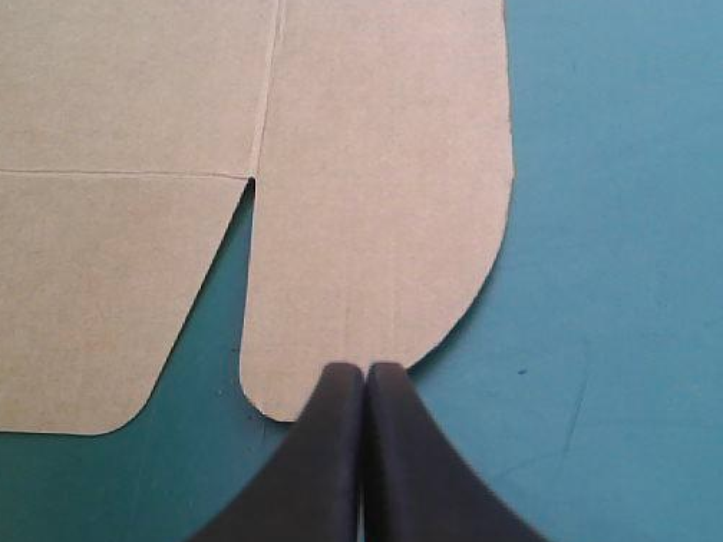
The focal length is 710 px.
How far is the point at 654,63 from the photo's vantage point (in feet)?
0.768

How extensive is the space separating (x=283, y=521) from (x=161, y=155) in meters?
0.176

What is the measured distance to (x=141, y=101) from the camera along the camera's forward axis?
240mm

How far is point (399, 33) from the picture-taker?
245 mm

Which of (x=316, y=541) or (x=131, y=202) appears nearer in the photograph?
(x=316, y=541)

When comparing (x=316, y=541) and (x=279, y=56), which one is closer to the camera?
(x=316, y=541)

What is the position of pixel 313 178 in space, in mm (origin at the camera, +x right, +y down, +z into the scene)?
(-15, -30, 224)

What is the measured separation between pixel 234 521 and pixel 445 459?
2.7cm

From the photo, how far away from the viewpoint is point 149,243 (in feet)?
0.714

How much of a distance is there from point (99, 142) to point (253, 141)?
5.2 cm

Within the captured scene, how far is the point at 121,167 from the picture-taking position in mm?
228

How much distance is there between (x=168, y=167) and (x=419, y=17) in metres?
0.102

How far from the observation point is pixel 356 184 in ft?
0.729

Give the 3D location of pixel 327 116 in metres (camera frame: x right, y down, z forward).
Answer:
(-0.011, -0.051, 0.229)

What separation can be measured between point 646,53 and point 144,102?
171 mm

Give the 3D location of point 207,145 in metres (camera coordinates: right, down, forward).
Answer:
(-0.050, -0.041, 0.229)

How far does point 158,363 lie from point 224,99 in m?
0.091

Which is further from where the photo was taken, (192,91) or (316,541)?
(192,91)

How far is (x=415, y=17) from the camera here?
0.809 feet

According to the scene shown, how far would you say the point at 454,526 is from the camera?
2.93 inches

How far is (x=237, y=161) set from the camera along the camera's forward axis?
0.225m
